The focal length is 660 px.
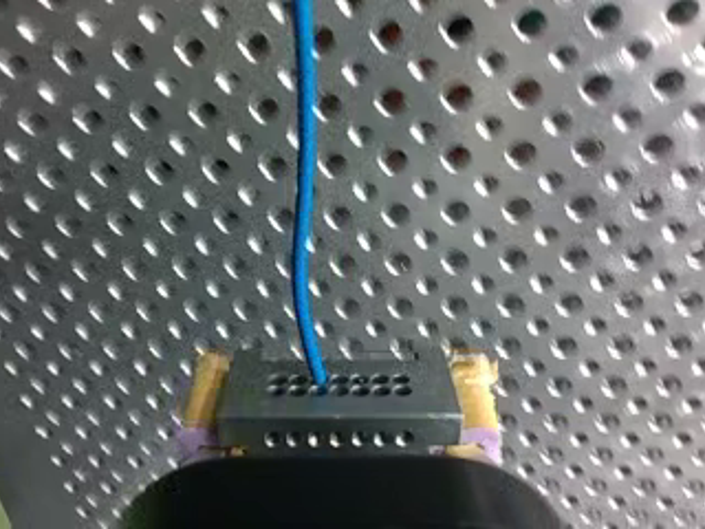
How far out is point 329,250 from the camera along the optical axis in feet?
0.78

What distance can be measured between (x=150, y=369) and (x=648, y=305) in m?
0.20

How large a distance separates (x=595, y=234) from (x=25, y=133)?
0.20 metres

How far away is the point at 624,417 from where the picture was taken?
26.8 cm

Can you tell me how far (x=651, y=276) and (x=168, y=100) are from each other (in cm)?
17.2

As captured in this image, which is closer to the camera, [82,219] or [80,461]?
[82,219]

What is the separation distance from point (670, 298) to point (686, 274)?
0.035ft

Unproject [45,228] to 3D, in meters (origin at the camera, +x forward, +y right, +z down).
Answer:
(0.244, -0.114, -0.013)

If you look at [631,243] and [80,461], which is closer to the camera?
[631,243]

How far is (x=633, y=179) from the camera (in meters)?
0.21

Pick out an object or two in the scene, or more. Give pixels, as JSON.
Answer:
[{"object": "dark grey connector block", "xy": [338, 400]}, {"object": "blue cable", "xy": [305, 199]}]

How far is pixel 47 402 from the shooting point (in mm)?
295

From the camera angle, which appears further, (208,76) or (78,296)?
(78,296)

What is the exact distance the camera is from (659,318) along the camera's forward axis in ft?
0.80

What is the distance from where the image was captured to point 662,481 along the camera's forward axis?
11.24 inches

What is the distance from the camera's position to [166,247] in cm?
24.4

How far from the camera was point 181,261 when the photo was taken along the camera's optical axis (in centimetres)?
24.8

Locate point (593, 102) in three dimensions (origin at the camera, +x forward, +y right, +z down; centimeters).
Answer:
(20.2, 7.2, -4.8)
